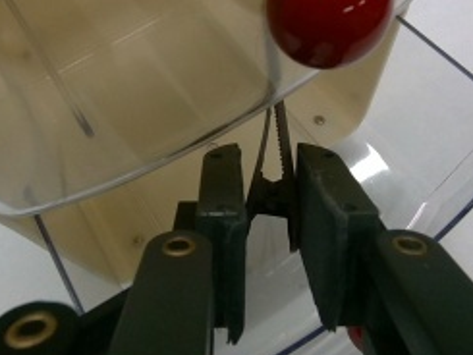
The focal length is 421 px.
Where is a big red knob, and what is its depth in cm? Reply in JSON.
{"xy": [329, 0], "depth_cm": 5.6}
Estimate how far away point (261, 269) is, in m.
0.180
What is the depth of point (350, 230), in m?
0.074
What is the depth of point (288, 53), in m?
0.064
